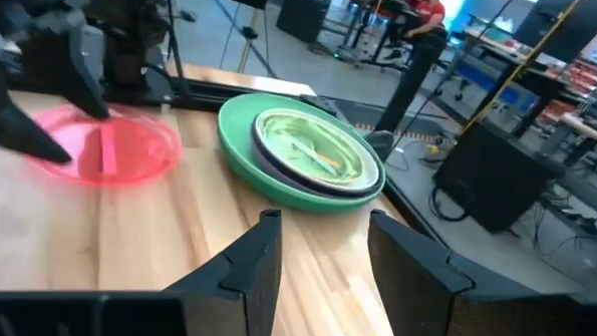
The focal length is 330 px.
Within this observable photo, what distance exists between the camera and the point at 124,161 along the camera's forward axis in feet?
1.209

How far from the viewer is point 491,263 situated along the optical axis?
1943mm

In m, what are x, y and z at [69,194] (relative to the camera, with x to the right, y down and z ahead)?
(-0.221, 0.025, 0.312)

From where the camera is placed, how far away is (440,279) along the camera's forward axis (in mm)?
64

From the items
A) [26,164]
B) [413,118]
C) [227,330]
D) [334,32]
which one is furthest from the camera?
[334,32]

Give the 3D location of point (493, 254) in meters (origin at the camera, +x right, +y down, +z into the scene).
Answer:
(1.225, 0.543, 2.030)

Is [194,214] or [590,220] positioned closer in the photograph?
[194,214]

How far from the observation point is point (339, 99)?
11.039 feet

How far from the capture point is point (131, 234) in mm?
302

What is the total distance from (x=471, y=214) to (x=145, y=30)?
2415mm

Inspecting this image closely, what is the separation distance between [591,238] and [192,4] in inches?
183.24

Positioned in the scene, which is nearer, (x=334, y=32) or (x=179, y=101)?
(x=179, y=101)

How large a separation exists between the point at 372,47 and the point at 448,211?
3454 mm

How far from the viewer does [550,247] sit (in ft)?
7.605

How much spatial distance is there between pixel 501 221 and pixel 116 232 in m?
2.430

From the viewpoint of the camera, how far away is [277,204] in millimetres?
408

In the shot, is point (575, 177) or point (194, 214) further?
point (575, 177)

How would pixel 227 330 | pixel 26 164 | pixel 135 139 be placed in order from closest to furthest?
pixel 227 330
pixel 26 164
pixel 135 139

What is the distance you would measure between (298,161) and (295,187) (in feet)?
0.174

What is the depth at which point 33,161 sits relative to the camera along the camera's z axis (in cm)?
32.6

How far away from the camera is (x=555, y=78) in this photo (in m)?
2.468

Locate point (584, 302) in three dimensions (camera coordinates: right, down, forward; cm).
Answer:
(3.2, 1.5, 3.6)

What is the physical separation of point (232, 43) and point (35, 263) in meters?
3.484
